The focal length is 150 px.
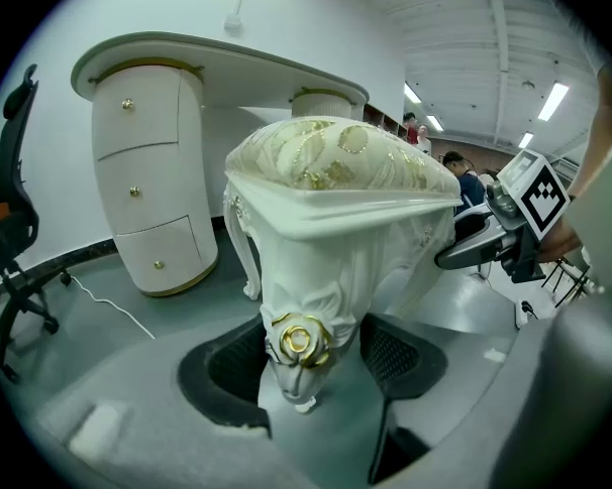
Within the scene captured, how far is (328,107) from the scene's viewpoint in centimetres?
48.4

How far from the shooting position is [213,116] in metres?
0.600

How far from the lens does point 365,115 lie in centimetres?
106.9

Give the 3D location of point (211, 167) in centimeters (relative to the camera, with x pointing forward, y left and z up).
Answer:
(73.4, 53.7, 43.2)

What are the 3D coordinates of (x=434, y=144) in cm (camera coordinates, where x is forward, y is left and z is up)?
(368.7, -443.1, 347.2)

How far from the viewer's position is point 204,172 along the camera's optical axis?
723 mm

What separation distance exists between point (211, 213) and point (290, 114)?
816mm

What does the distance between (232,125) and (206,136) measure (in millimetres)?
158

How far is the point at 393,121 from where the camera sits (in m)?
1.176

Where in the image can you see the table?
[219,59]

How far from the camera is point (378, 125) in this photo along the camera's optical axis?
3.691 ft

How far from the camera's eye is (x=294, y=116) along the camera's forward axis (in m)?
0.557

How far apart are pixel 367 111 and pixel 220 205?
56.91 inches

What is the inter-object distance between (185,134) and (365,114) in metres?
1.443

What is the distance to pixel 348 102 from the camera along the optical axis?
19.75 inches
